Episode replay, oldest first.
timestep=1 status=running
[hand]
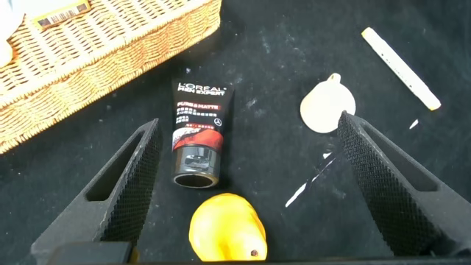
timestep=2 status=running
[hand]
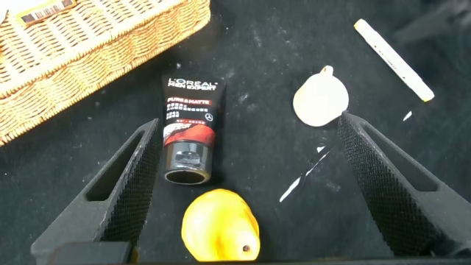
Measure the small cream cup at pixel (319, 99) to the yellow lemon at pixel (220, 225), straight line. Roughly 7.1 in
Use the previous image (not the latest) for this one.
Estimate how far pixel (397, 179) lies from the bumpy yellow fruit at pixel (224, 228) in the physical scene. Roughly 5.6 in
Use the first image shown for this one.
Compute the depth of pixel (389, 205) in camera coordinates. Roughly 3.3 in
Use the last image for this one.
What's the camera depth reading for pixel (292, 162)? Roughly 11.1 in
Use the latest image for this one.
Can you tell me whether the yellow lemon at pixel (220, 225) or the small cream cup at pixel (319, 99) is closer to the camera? The yellow lemon
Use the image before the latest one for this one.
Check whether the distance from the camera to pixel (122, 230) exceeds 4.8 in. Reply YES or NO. NO
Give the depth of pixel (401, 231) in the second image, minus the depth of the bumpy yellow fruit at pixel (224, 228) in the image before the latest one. -4.5 in
